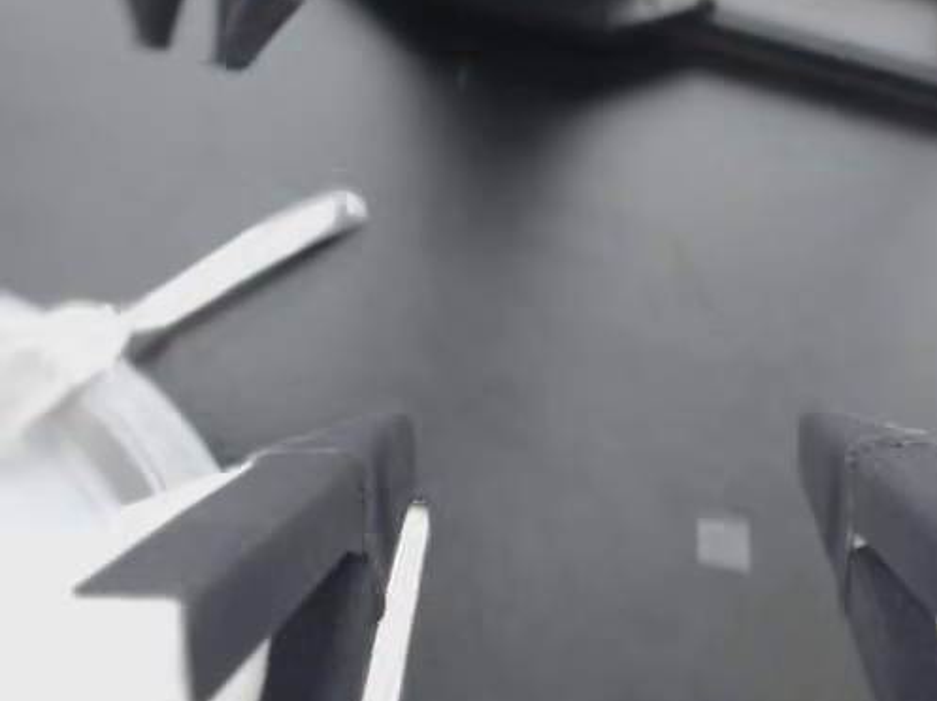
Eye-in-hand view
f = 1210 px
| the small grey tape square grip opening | 0.8 inches |
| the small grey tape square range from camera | 16.6 inches |
